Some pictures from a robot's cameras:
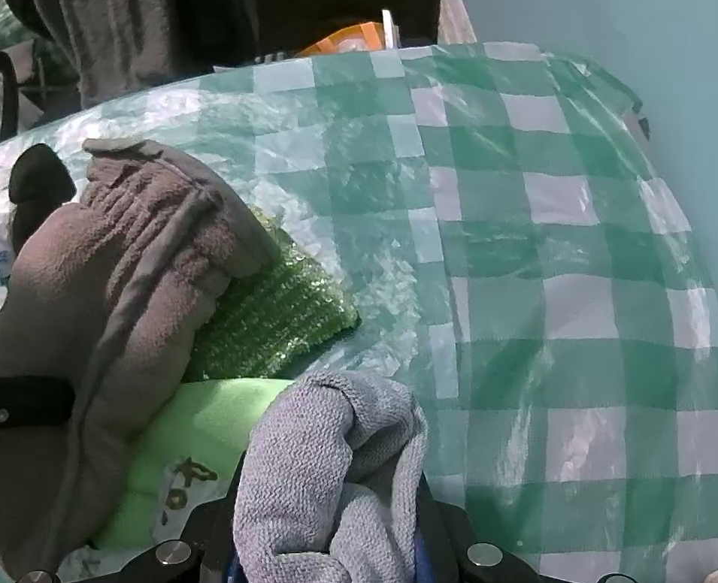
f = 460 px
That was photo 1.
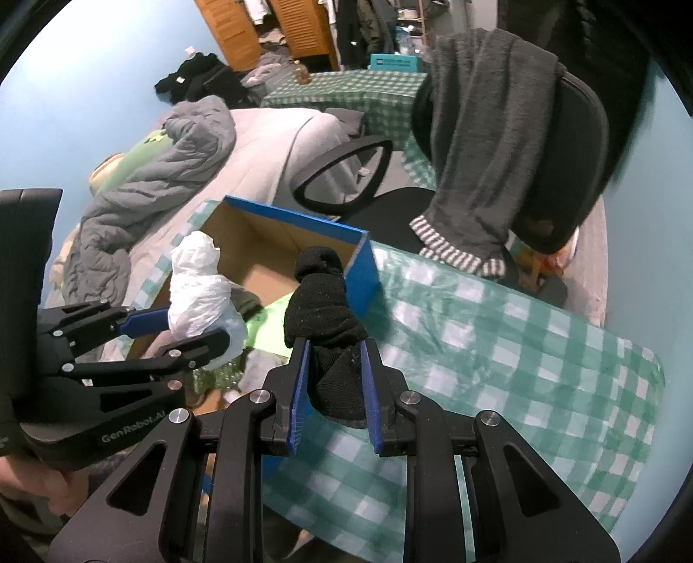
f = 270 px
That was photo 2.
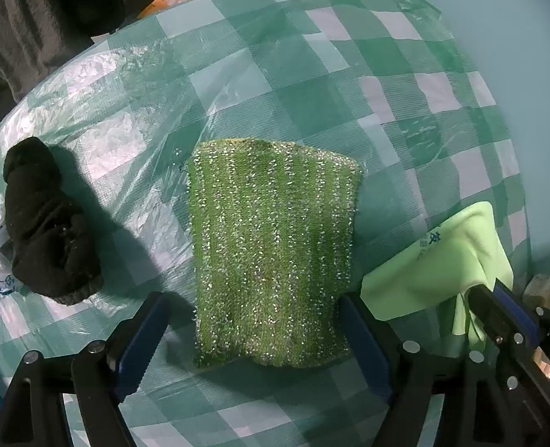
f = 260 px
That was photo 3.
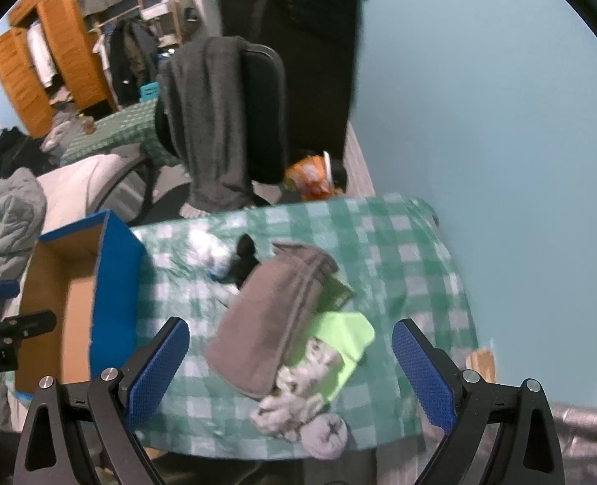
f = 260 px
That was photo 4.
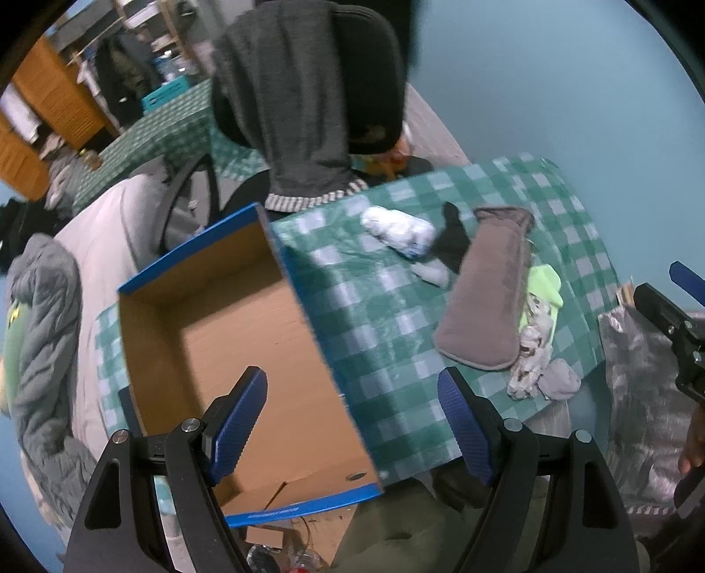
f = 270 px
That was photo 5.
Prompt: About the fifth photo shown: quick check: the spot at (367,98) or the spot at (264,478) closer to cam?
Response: The spot at (264,478)

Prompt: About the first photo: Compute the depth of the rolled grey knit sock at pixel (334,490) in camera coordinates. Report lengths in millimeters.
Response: About 80 mm

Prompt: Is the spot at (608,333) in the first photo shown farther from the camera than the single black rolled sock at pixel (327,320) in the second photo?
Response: Yes

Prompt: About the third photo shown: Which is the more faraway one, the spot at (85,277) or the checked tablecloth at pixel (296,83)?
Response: The checked tablecloth at pixel (296,83)

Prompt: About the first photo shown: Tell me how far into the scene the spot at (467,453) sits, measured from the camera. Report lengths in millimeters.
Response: About 170 mm

